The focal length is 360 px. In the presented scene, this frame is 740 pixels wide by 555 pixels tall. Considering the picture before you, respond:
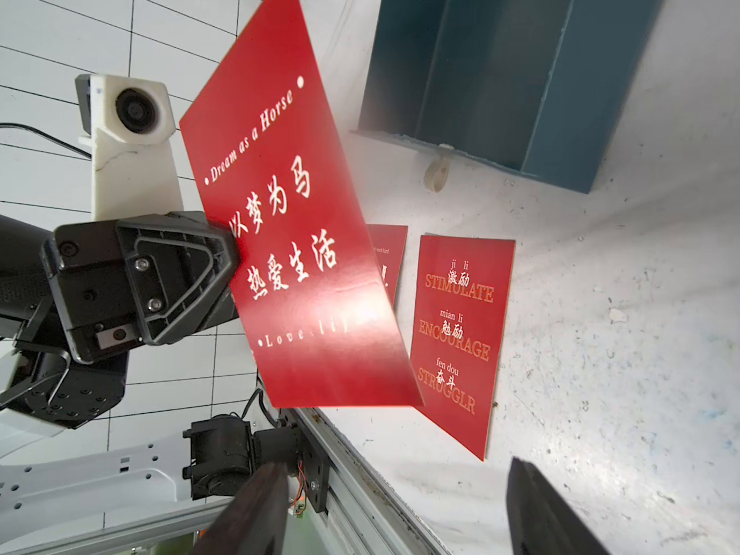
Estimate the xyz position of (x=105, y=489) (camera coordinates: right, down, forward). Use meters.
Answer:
(-0.287, 0.216, 0.416)

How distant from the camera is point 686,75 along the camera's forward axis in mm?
155

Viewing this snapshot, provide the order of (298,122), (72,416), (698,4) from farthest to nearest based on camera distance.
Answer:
(72,416) → (698,4) → (298,122)

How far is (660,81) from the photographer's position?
0.164 meters

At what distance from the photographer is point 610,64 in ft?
0.526

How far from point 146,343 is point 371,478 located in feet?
0.834

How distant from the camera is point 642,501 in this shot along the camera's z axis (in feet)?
0.515

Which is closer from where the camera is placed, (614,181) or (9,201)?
(614,181)

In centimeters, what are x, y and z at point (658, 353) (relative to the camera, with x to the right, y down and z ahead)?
(13.3, 3.3, 15.6)

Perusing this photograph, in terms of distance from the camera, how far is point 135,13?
667mm

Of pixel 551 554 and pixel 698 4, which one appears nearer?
pixel 551 554

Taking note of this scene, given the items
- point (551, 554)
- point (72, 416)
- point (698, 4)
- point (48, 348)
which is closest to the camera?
point (551, 554)

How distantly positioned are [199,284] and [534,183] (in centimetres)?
20.2

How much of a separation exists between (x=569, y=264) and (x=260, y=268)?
6.51 inches

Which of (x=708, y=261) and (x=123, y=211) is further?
(x=123, y=211)

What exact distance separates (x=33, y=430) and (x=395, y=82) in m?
0.396

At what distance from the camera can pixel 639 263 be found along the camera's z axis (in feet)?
0.543

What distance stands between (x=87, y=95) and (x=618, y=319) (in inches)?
12.10

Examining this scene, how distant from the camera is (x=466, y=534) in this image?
25.0cm

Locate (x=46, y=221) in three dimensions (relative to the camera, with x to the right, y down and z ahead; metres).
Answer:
(-0.530, -0.086, 0.635)

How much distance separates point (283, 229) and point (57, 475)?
451mm

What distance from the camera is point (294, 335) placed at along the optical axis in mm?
161

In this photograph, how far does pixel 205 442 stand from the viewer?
465 millimetres
